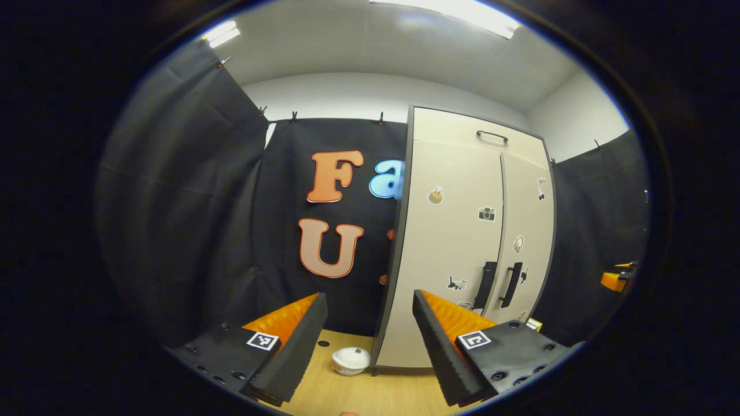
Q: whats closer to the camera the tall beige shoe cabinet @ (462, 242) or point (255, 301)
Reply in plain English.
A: The tall beige shoe cabinet @ (462, 242) and point (255, 301) differ in depth, and the closer of them is the tall beige shoe cabinet @ (462, 242).
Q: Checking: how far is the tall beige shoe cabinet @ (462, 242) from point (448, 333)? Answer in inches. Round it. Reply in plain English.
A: Point (448, 333) lies at a distance from the tall beige shoe cabinet @ (462, 242) of about 15 in.
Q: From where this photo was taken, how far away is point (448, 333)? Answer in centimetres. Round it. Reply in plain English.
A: The distance between the lens and point (448, 333) is 7 cm.
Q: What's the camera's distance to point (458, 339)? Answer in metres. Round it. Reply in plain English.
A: The camera sees point (458, 339) at a depth of 0.06 m.
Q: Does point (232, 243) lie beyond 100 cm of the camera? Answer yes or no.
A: no
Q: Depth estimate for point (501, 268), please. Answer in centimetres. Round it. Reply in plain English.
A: The camera sees point (501, 268) at a depth of 38 cm.
